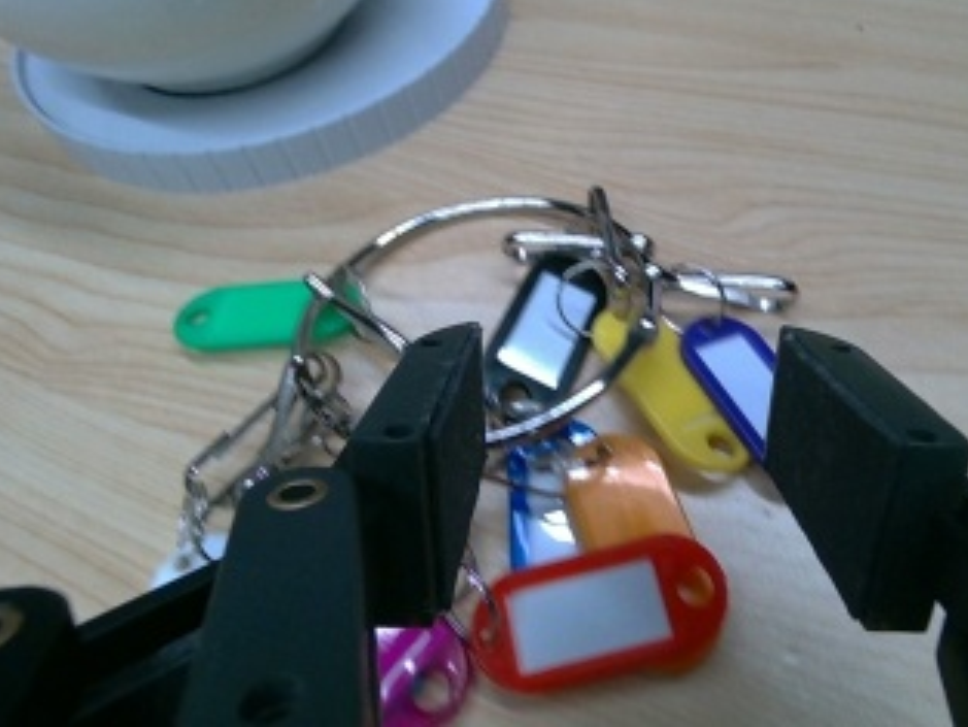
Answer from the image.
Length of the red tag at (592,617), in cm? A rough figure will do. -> 5 cm
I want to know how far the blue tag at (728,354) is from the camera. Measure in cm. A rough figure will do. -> 16 cm
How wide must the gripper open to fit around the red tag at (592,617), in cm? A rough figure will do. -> 2 cm
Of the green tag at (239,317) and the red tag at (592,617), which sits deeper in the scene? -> The green tag
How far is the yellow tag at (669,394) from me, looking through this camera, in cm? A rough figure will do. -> 15 cm
